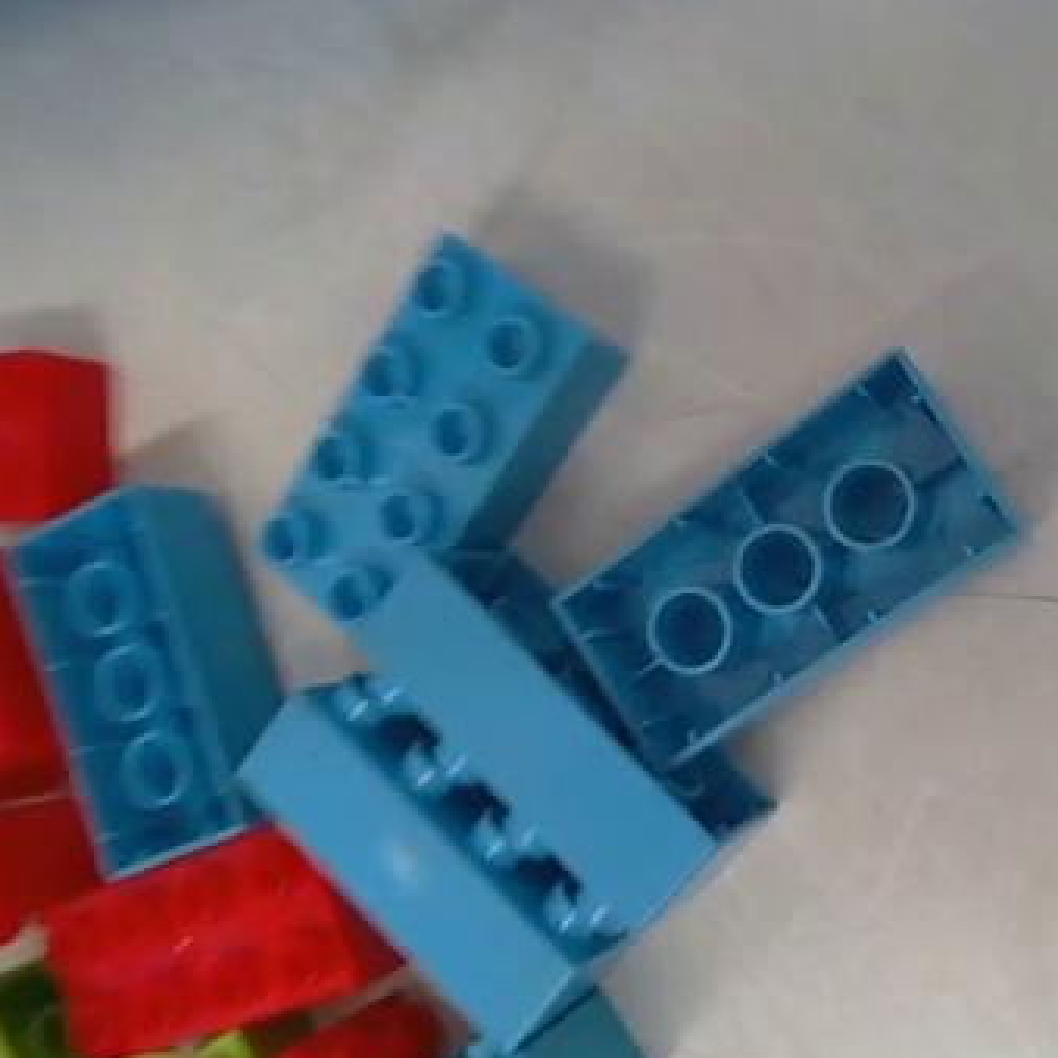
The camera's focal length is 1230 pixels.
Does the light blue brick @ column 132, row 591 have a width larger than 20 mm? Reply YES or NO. YES
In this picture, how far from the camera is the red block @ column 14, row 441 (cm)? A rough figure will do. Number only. 22
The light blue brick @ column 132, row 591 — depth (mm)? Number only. 214
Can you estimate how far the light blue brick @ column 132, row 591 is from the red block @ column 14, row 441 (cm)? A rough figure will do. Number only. 4
